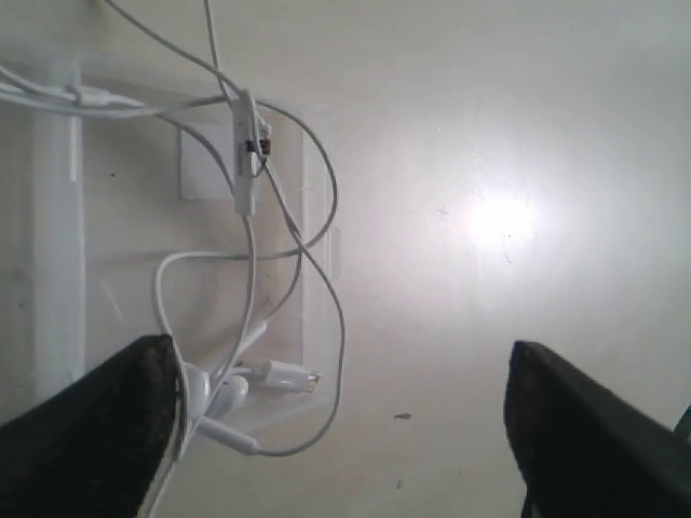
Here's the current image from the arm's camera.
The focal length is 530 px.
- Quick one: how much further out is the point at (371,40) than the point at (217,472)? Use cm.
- 5.8 centimeters.
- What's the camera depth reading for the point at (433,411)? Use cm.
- 28.3 centimeters.
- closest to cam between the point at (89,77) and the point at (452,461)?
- The point at (89,77).
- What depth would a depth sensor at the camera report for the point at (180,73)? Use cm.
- 16.8 centimeters.
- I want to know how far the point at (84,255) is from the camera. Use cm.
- 14.6 centimeters.
